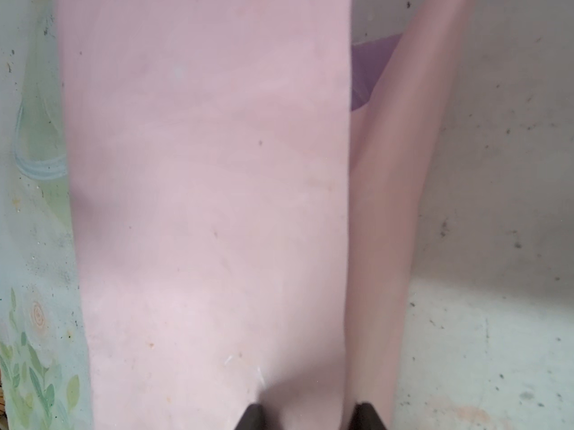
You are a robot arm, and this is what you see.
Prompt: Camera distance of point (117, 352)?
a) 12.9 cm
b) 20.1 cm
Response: a)

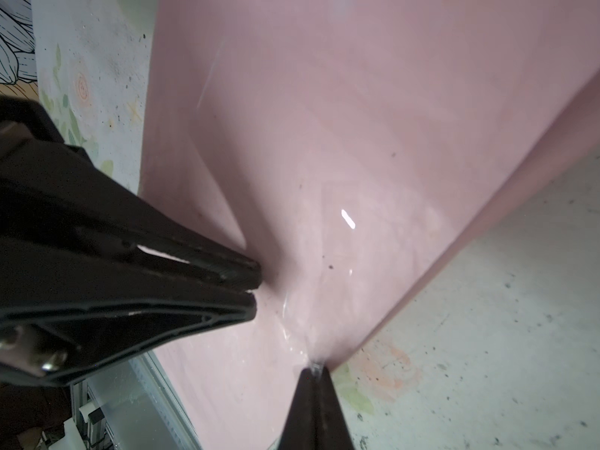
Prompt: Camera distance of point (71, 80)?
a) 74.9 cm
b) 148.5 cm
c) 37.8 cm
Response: c)

